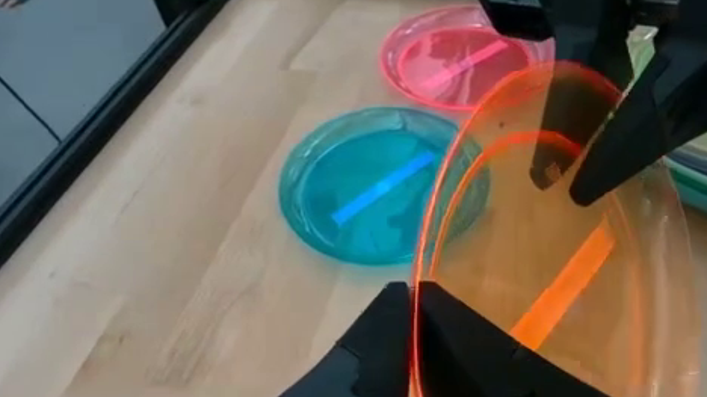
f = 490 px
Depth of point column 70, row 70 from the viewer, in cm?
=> 239.0
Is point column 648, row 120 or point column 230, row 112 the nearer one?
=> point column 648, row 120
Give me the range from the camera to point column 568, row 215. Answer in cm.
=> 16.5
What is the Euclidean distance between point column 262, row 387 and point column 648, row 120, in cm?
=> 24.4
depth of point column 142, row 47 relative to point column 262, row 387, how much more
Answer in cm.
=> 215.5
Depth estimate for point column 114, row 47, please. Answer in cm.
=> 248.2
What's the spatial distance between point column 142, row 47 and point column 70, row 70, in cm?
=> 35.2
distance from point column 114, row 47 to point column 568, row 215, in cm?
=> 274.1
